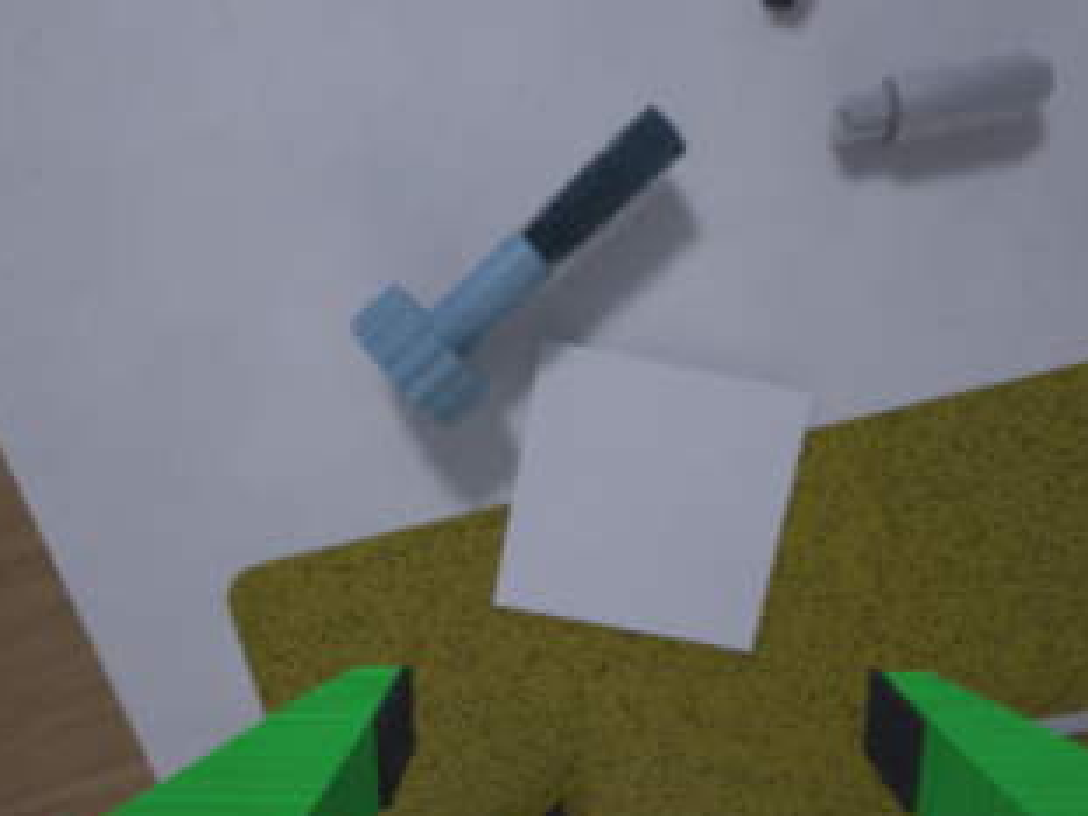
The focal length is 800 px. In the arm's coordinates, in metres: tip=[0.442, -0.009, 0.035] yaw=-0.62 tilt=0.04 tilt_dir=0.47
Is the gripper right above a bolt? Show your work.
Bolt: at (509, 274)
Going straight down, the gripper lands at: (606, 552)
Error right in the image ≈ -0.027 m
Error up in the image ≈ 0.078 m
Image right, in the arm's axes = (cos(yaw), sin(yaw)) = (cos(-0.62), sin(-0.62)) = (0.814, -0.581)
Image up, in the arm's axes = (-sin(yaw), cos(yaw)) = (0.581, 0.814)
Move = error right · image right + error up · image up = -0.027 · (0.814, -0.581) + 0.078 · (0.581, 0.814) = (0.023, 0.079) m
Goal = tip + move = (0.442, -0.009) + (0.023, 0.079) = (0.465, 0.070) m
Length of the move = √(0.023² + 0.079²) = 0.082 m
Lined up (within 0.02 m)? 0.082 ≥ 0.02, so no
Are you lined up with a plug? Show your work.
Plug: at (946, 99)
Going straight down, the gripper lands at: (606, 552)
Error right in the image ≈ 0.085 m
Error up in the image ≈ 0.123 m
Image right, in the arm's axes = (cos(yaw), sin(yaw)) = (cos(-0.62), sin(-0.62)) = (0.814, -0.581)
Image up, in the arm's axes = (-sin(yaw), cos(yaw)) = (0.581, 0.814)
Move = error right · image right + error up · image up = 0.085 · (0.814, -0.581) + 0.123 · (0.581, 0.814) = (0.141, 0.051) m
Goal = tip + move = (0.442, -0.009) + (0.141, 0.051) = (0.583, 0.042) m
Length of the move = √(0.141² + 0.051²) = 0.150 m
Lined up (within 0.02 m)? 0.150 ≥ 0.02, so no
